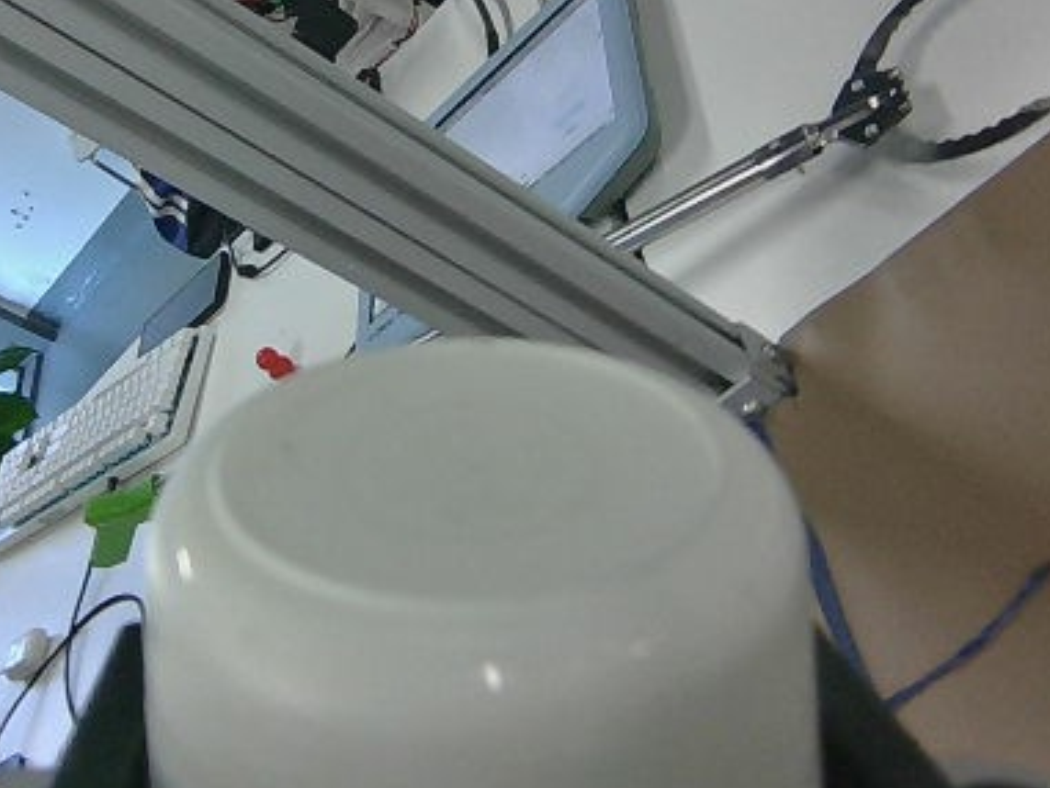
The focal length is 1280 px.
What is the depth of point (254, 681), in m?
0.098
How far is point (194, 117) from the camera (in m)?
0.433
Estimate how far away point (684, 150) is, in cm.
80.5
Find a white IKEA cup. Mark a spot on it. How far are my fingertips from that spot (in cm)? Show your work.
Where the fingertips would meet: pixel (463, 676), depth ≈ 16.0 cm
White IKEA cup: pixel (478, 626), depth ≈ 9.4 cm
Forward = object depth - fingertip depth = 9.4 - 16.0 = -6.6 cm
Right of the fingertips ≈ -0.4 cm
Down from the fingertips ≈ -2.7 cm
Straight-line distance = √(forward² + right² + down²) = √((-6.6)² + (-0.4)² + (-2.7)²) = 7.1 cm
